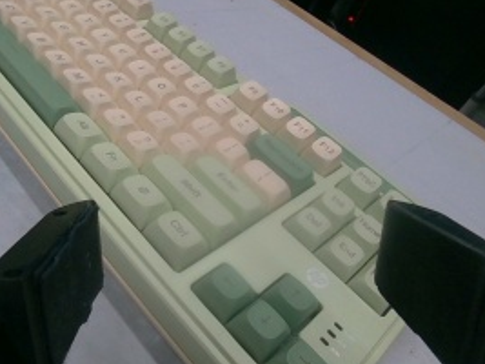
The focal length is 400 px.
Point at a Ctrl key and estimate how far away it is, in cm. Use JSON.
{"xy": [173, 235], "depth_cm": 15.4}
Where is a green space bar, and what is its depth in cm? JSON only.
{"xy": [51, 102], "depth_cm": 18.7}
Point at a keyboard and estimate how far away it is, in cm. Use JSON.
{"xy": [238, 199], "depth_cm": 17.6}
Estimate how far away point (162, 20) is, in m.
0.261
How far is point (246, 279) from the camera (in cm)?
15.7
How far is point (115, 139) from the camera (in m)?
0.186
